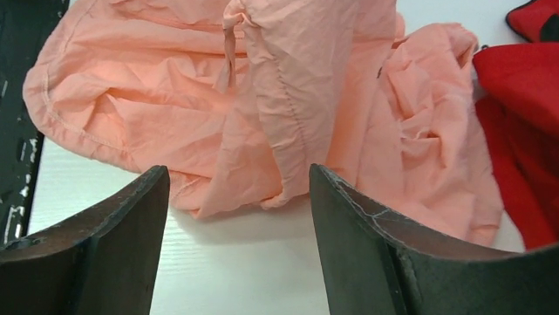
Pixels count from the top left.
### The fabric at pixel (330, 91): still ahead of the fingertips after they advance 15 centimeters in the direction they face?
No.

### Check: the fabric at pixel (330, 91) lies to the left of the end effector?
No.

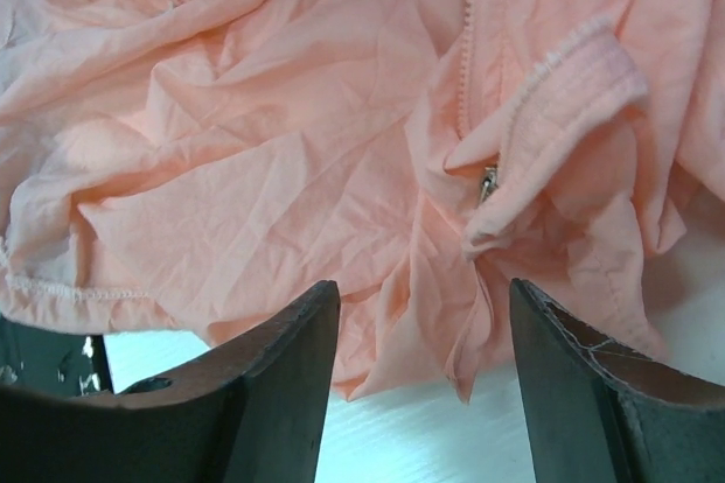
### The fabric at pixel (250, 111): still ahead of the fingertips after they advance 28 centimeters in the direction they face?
No.

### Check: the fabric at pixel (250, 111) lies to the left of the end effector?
Yes.

